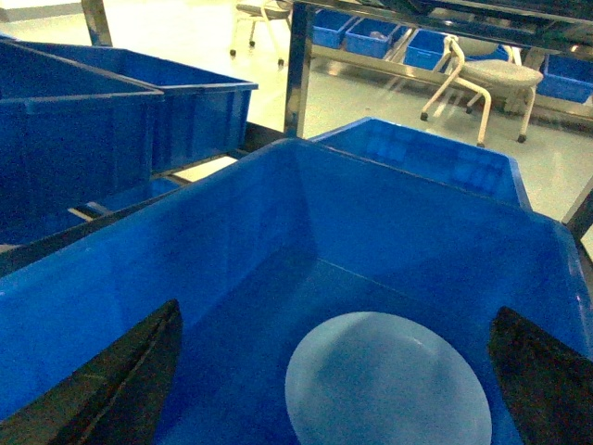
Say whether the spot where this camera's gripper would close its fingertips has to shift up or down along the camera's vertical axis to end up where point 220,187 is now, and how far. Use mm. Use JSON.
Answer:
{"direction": "up", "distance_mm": 64}

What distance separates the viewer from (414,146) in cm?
84.9

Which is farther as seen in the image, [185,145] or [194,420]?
[185,145]

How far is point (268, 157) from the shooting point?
427 millimetres

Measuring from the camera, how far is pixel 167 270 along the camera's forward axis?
320 millimetres

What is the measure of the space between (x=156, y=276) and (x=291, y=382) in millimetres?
156

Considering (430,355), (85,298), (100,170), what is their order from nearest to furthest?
(85,298)
(430,355)
(100,170)

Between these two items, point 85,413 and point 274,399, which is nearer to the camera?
point 85,413

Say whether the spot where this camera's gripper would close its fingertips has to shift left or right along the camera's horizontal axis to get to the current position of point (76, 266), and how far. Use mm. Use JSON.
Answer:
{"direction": "left", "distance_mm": 151}

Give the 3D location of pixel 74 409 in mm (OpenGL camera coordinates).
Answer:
(-39, -31, -64)

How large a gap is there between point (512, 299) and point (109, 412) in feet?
1.44

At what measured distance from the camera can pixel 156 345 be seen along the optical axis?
82 mm

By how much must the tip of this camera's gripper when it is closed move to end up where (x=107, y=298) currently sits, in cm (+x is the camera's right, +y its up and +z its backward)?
(-14.8, -2.5, -16.5)

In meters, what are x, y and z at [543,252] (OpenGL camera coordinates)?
(0.247, -0.022, -0.378)

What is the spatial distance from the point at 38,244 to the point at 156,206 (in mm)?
218

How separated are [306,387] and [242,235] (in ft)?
0.58

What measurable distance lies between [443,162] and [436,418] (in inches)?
24.52

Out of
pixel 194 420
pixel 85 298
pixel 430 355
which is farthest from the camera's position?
pixel 430 355

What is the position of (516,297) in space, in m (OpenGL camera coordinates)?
(0.235, -0.073, -0.405)

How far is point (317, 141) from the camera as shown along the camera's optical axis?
1.985 ft

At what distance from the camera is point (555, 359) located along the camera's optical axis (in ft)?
0.26

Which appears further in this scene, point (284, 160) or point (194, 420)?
point (284, 160)

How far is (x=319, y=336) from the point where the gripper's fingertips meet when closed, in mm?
311

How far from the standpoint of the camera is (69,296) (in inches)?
9.31

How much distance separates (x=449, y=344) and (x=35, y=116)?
0.58 meters

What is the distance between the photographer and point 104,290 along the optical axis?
0.26 meters

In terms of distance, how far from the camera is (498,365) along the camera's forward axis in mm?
97
